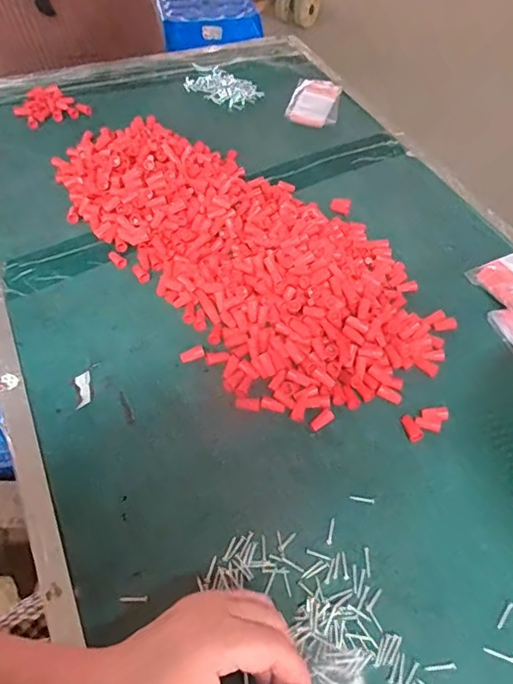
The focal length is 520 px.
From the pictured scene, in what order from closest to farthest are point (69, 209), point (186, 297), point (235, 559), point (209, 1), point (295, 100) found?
1. point (235, 559)
2. point (186, 297)
3. point (69, 209)
4. point (295, 100)
5. point (209, 1)

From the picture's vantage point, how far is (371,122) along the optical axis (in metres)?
0.813

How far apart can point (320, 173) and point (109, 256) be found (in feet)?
1.025

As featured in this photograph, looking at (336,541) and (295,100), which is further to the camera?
(295,100)

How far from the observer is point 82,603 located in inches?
14.50

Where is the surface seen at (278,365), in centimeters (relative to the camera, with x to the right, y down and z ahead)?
(2.1, 2.2, 48.8)

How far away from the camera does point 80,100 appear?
31.82 inches

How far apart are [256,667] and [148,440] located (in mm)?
219

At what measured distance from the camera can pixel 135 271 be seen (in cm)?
56.6

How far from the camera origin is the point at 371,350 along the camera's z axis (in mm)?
492

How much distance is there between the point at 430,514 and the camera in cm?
41.5

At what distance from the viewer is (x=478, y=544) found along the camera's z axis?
0.403 meters

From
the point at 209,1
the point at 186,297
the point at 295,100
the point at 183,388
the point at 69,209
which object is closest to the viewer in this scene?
the point at 183,388

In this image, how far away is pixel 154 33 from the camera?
54.04 inches

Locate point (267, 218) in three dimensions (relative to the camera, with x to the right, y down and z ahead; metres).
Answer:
(0.013, -0.142, 0.601)

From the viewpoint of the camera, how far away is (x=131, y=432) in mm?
454

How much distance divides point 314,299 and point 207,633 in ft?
1.043

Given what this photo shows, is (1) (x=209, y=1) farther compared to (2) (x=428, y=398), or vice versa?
(1) (x=209, y=1)

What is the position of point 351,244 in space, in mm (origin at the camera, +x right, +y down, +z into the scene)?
(108, -111, 593)

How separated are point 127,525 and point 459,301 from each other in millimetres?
407

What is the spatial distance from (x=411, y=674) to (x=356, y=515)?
0.357ft

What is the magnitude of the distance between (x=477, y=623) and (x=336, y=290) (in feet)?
0.980

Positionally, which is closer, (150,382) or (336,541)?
(336,541)
